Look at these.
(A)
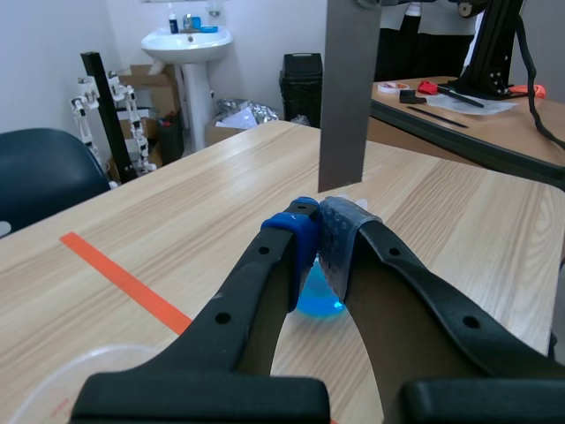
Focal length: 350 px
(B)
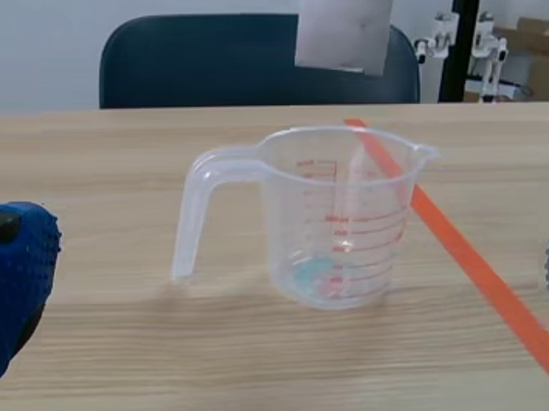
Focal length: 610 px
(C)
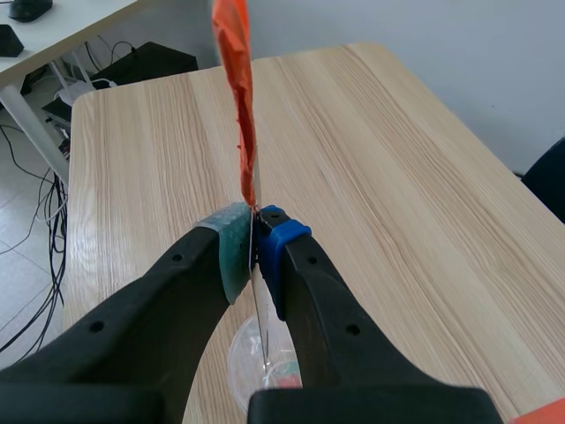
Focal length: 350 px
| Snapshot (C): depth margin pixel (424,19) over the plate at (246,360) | 0.53 m |
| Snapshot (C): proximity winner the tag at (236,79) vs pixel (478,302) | the tag at (236,79) |
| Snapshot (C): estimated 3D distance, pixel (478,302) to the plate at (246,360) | 0.26 m |
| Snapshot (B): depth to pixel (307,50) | 0.31 m |
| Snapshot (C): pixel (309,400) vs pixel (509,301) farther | pixel (509,301) |
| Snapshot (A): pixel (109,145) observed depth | 1.90 m |
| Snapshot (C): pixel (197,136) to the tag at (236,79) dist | 0.47 m |
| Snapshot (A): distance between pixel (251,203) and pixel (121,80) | 2.24 m |
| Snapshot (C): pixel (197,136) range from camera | 0.54 m |
